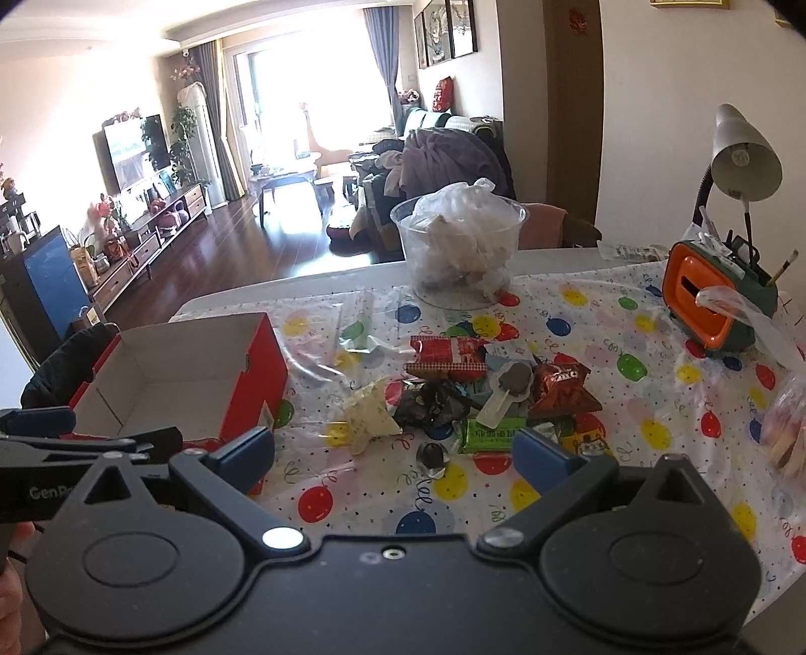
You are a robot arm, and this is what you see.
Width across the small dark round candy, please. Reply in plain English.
Probably around 0.036 m.
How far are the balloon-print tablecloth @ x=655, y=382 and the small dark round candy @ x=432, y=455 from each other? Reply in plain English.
About 0.335 m.
